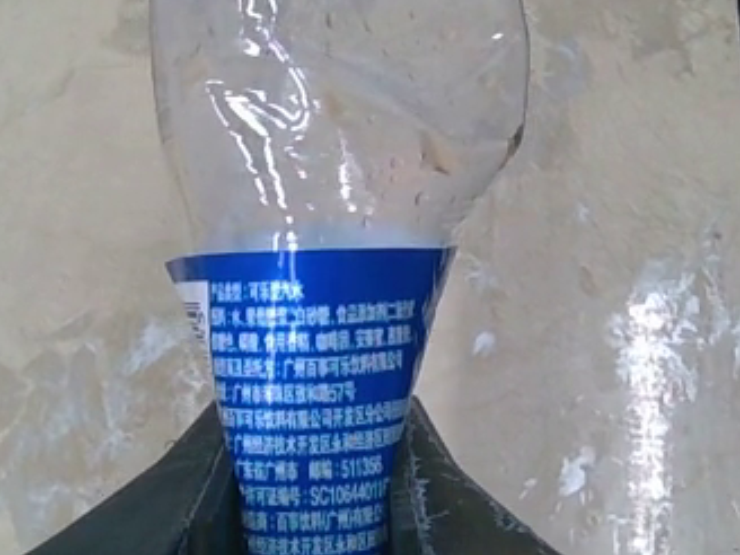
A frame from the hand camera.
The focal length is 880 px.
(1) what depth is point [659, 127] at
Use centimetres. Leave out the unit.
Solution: 37.7
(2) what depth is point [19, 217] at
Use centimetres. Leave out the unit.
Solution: 38.3
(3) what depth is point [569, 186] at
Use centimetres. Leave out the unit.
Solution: 36.9
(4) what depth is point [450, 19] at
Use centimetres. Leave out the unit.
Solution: 11.3
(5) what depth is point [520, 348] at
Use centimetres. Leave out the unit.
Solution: 33.9
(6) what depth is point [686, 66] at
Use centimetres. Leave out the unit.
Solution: 39.0
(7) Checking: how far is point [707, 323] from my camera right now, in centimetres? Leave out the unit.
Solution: 33.8
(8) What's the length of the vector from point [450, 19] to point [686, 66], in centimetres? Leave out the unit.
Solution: 31.3
